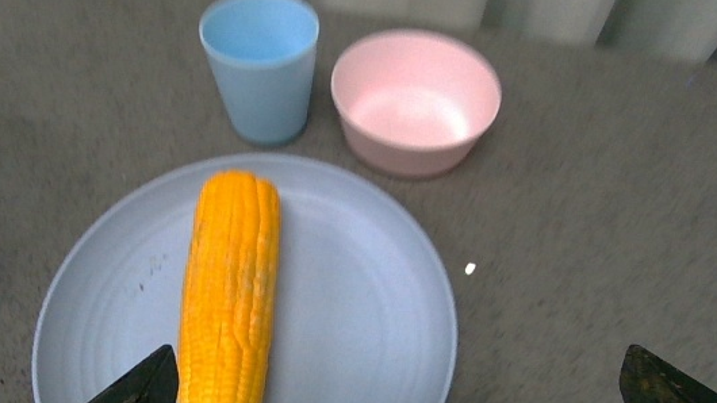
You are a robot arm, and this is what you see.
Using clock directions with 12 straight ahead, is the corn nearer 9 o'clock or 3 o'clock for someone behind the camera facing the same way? 9 o'clock
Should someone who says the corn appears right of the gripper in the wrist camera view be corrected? yes
